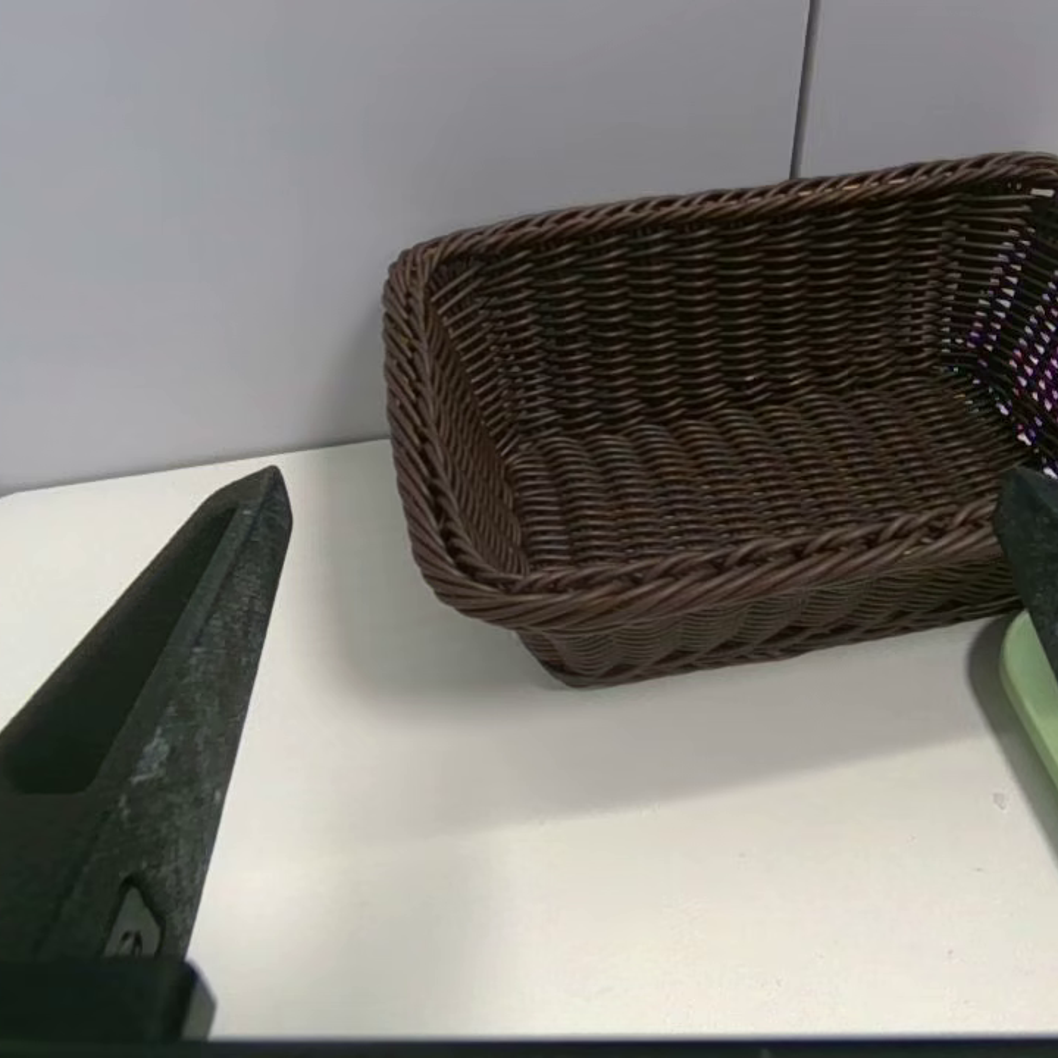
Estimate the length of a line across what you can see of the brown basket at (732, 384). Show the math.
True span: about 18.8 cm
Edge pixels: (830, 179), (899, 632)
Apparent span = sqrt((899 - 830)^2 + (632 - 179)^2) = 458 px
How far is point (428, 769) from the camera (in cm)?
34.1
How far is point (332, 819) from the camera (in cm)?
33.0
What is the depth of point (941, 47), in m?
0.368
